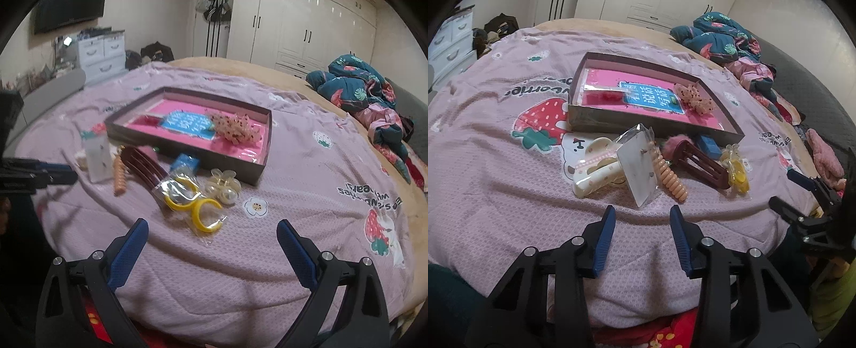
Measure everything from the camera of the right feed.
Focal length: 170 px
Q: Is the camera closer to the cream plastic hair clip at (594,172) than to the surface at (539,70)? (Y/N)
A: Y.
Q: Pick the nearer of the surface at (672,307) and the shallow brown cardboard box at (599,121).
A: Of the surface at (672,307) and the shallow brown cardboard box at (599,121), the shallower in depth is the surface at (672,307).
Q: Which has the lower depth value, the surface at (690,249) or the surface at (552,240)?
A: Out of the surface at (690,249) and the surface at (552,240), closest to the camera is the surface at (690,249).
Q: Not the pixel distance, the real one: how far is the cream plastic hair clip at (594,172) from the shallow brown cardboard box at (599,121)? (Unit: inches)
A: distance from the cream plastic hair clip at (594,172) to the shallow brown cardboard box at (599,121) is roughly 3.0in
